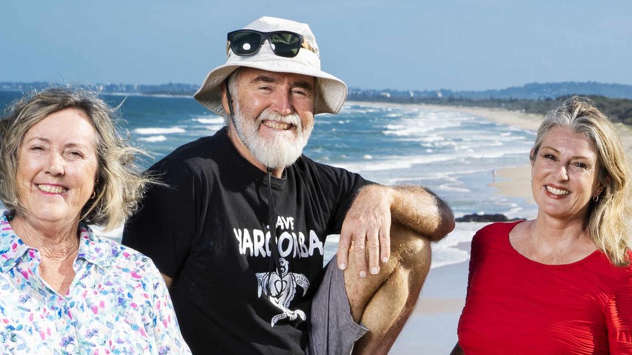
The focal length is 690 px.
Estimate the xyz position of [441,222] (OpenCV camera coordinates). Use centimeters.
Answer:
(59, 21, 326)

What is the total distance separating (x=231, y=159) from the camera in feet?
10.3

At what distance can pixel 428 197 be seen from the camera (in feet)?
10.6

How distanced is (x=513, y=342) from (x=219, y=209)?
1304mm

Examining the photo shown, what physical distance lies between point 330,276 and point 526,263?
959mm

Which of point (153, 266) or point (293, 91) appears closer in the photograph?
point (153, 266)

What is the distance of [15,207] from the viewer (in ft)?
7.34

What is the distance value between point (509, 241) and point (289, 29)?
4.67 ft

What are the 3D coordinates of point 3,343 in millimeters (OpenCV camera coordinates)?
(-902, 479, 1972)

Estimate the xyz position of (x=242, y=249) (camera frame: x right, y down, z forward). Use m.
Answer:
(-0.32, 0.31, 2.97)

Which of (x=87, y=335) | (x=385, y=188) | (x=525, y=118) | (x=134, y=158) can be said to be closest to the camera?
(x=87, y=335)

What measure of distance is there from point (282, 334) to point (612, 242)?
4.69 feet

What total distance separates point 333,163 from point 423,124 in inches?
1188

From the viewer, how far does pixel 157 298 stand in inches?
91.7

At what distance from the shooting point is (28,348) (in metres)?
2.01

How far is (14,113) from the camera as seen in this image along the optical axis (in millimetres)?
2243

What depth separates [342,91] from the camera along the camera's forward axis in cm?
351

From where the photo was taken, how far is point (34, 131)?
2.23m

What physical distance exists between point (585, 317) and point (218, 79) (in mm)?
1948

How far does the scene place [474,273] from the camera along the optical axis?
9.46ft

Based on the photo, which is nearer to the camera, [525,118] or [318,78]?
[318,78]

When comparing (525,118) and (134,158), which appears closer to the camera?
(134,158)

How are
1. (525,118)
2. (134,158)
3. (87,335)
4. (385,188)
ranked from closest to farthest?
1. (87,335)
2. (134,158)
3. (385,188)
4. (525,118)
